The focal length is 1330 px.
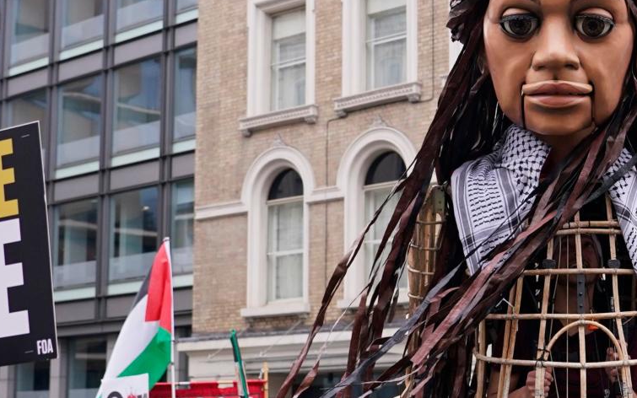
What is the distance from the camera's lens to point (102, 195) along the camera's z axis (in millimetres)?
25736

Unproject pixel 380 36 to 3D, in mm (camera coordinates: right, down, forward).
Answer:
(929, -2419, 19964)

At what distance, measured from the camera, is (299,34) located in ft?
69.0

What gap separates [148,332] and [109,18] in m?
15.6

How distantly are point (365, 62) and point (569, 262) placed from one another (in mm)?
17110

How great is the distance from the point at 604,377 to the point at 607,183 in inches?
17.5

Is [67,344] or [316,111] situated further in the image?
[67,344]

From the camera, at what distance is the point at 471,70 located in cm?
338

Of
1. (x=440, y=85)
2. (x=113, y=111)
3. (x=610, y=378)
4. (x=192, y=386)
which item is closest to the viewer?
(x=610, y=378)

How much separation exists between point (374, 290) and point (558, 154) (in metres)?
0.59

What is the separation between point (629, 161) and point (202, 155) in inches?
756

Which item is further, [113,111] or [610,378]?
[113,111]

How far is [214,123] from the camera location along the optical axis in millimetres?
21902

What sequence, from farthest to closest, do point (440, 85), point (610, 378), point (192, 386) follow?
point (440, 85) > point (192, 386) > point (610, 378)

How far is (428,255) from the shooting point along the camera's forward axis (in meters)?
3.26

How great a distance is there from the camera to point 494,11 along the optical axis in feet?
10.4

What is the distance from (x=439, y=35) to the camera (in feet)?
61.8

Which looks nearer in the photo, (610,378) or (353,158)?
(610,378)

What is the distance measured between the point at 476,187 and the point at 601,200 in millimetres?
294

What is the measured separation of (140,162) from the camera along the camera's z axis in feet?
82.2

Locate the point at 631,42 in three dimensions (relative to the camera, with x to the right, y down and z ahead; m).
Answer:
(0.73, -0.37, 3.15)

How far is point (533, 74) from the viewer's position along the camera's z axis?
3087mm

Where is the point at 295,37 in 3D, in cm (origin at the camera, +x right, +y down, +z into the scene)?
(-36, -255, 2112)
